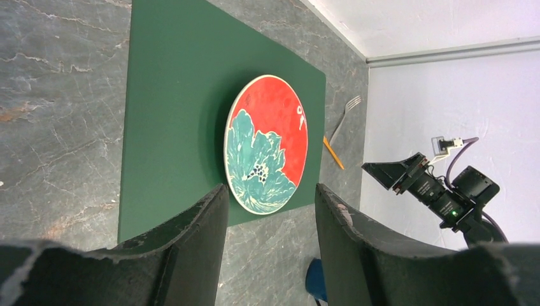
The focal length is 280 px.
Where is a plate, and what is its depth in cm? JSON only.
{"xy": [265, 150], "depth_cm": 44.6}
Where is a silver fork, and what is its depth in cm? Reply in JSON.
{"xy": [355, 101], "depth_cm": 80.5}
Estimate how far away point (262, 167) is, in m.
0.442
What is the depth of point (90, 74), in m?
0.245
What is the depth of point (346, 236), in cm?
8.4
